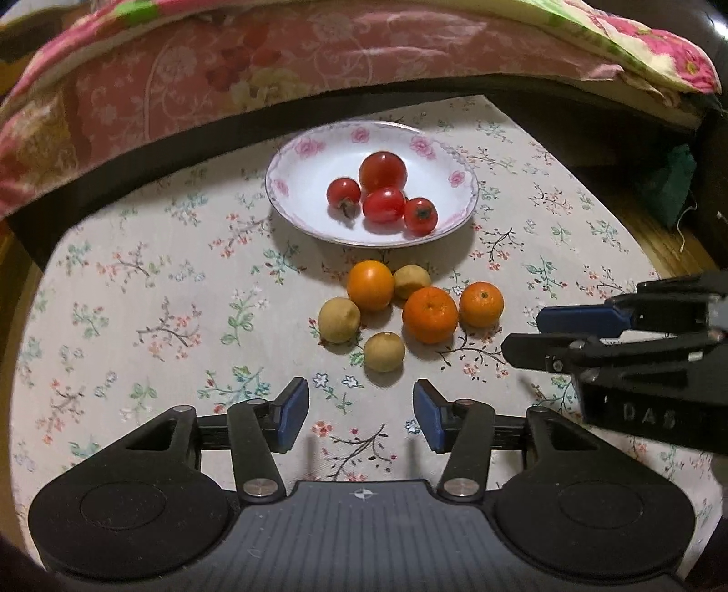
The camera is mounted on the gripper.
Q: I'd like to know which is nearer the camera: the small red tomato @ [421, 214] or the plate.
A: the small red tomato
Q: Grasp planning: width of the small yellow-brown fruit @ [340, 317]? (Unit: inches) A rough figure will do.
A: ~1 in
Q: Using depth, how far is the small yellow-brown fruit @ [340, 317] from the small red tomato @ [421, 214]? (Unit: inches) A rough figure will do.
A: ~4 in
